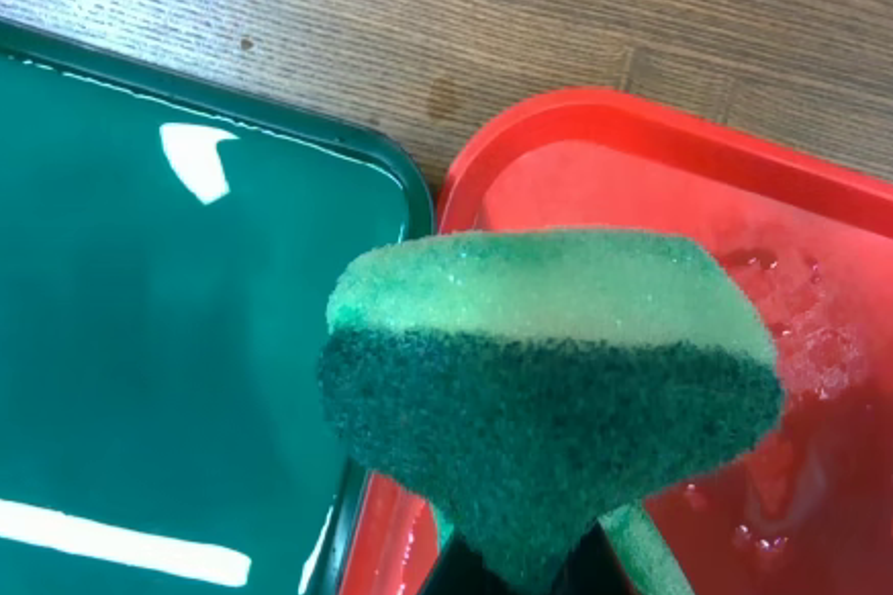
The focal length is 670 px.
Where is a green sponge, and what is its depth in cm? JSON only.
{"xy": [552, 358], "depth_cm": 6.6}
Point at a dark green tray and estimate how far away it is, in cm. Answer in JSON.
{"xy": [103, 297], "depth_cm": 20.2}
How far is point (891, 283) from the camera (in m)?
0.24
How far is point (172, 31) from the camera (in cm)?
19.6
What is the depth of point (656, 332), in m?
0.07
